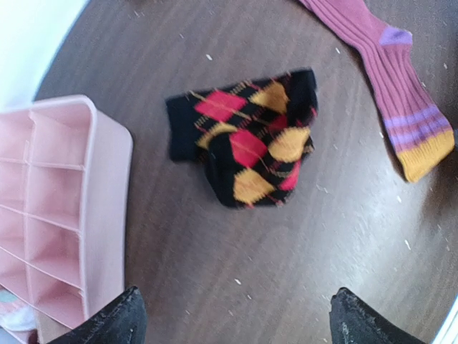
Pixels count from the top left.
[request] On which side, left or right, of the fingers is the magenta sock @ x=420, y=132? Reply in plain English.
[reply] Relative to the end effector, the magenta sock @ x=420, y=132 falls on the right.
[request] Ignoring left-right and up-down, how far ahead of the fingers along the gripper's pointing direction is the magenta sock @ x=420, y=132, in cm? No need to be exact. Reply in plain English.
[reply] The fingertips would draw level with the magenta sock @ x=420, y=132 after a forward move of 15 cm.
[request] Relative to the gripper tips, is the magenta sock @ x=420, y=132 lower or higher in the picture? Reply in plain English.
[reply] In the picture, the magenta sock @ x=420, y=132 appears higher than the gripper tips.
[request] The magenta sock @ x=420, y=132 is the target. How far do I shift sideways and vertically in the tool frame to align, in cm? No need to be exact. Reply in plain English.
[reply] To line the gripper up with the magenta sock @ x=420, y=132 in its own frame, it should move 21 cm to the right and 5 cm up.
